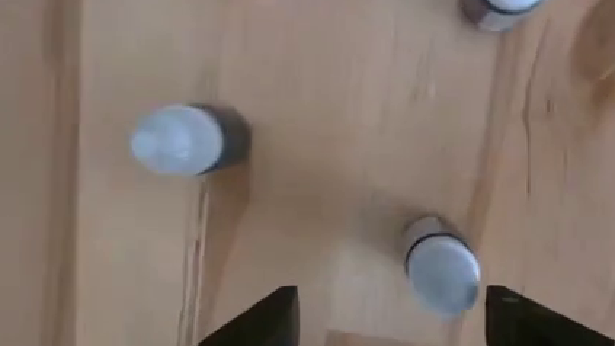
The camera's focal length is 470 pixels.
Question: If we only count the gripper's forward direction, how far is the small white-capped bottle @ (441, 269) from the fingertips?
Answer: Roughly 8 millimetres

